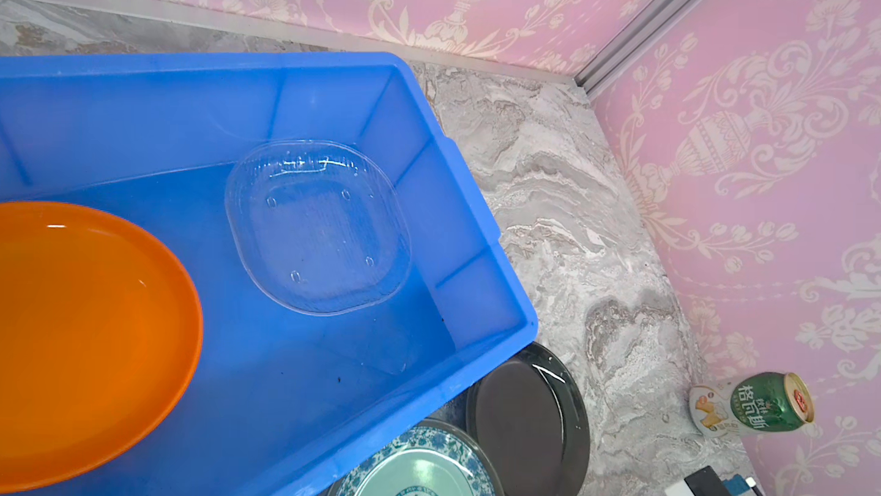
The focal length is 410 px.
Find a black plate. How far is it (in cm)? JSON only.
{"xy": [524, 406], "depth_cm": 40.5}
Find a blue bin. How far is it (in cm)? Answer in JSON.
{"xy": [123, 136], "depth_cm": 25.4}
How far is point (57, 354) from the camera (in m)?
0.230
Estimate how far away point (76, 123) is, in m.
0.230
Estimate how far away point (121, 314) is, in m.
0.253
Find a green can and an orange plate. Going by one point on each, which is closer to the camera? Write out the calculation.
Green can: at (764, 404), depth ≈ 46.7 cm
Orange plate: at (30, 317), depth ≈ 22.8 cm
Comparison: 22.8 < 46.7
Closer to the camera: orange plate
